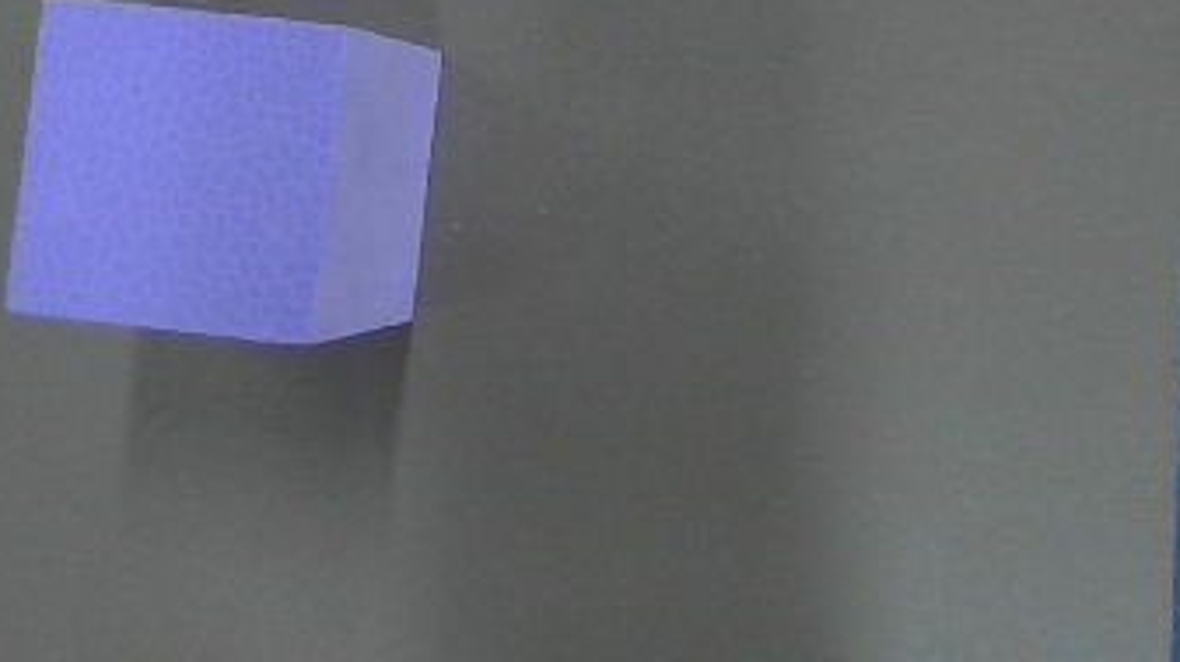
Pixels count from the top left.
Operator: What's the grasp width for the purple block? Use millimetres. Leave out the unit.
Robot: 81
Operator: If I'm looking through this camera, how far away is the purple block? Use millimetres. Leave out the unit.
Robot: 303
